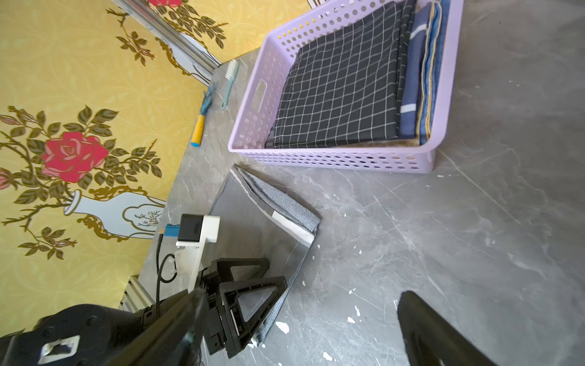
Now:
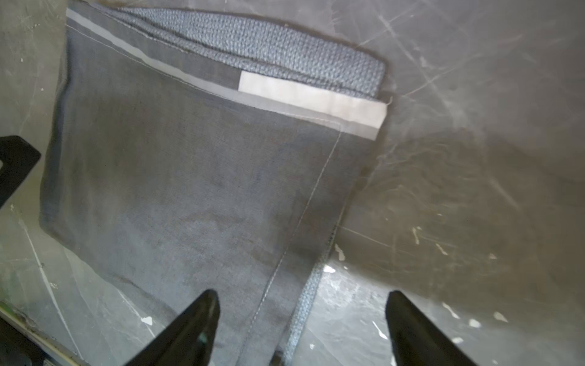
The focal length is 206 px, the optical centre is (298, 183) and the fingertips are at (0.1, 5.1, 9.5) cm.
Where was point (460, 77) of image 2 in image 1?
[409, 226]
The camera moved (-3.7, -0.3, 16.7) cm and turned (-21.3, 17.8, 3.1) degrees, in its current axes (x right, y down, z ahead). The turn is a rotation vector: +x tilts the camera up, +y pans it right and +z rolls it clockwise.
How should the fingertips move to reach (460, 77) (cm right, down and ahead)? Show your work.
Same point in image 1: (409, 226)
Lens distortion: small
With the camera's turn undone = (409, 226) rotated by (21.3, -17.8, -3.1) degrees = (335, 144)
Disparity in x = 335 - 460 = -125 px
Pixels from centre = 335 - 298 = 37 px
Depth = (focal length × move right - pixels from centre × move ahead) / disparity = (206 × (-3.7) - 37 × 16.7) / (-125) = (-762.2 - 617.9) / (-125) = -1380.1 / (-125) = 11.0 cm
Right of the camera ≈ 8.7 cm
Down from the camera ≈ -5.3 cm
Offset = (right, down, depth) - fingertips = (8.7, -5.3, 11.0) - (0.1, 5.1, 9.5) = (8.6, -10.4, 1.5) cm
Between the fingers? no
